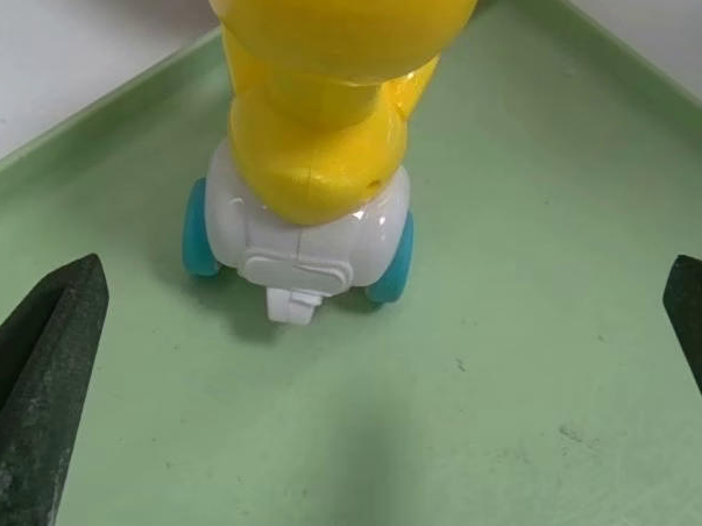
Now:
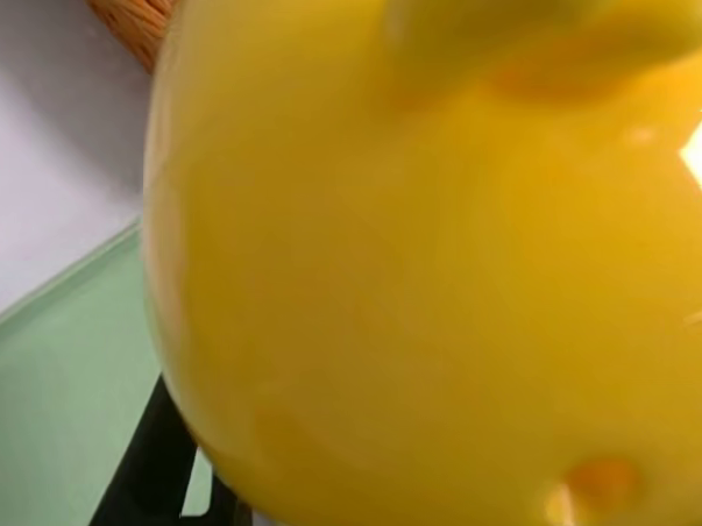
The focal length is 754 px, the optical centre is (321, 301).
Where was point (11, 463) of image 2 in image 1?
out of view
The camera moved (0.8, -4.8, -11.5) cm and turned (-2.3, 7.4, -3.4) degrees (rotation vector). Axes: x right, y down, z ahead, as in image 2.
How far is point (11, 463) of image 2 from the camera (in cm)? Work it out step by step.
Match in image 1: out of view, so can't triangulate
Estimated depth: about 28.4 cm
